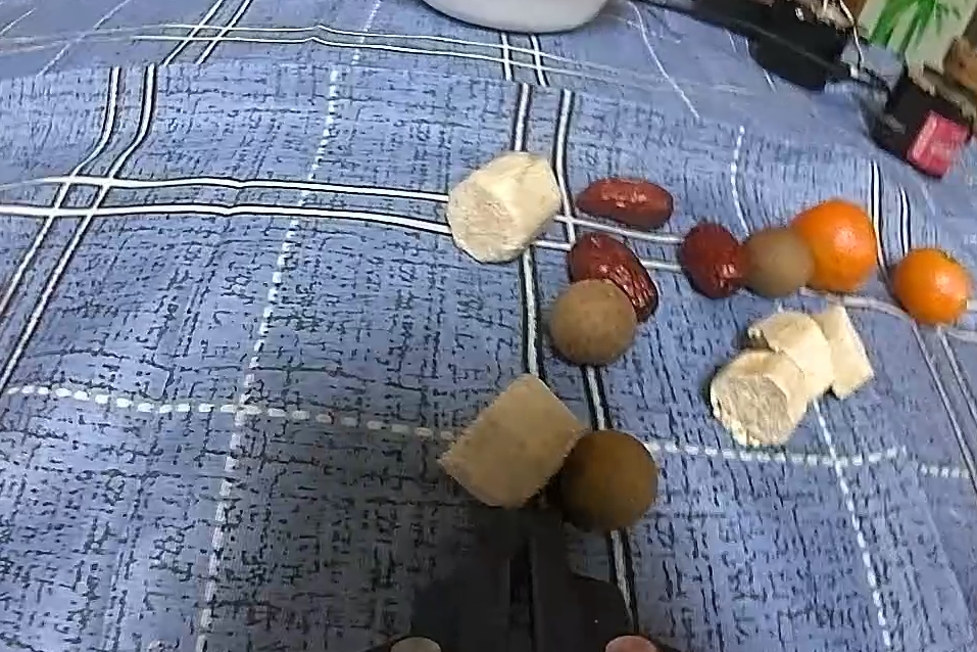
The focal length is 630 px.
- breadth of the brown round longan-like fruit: 0.020 metres.
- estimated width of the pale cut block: 0.025 metres.
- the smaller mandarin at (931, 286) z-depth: 0.198 metres.
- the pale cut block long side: 0.035 metres.
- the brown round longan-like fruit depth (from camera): 0.121 metres.
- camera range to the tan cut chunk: 0.124 metres.
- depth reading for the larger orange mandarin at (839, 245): 0.187 metres.
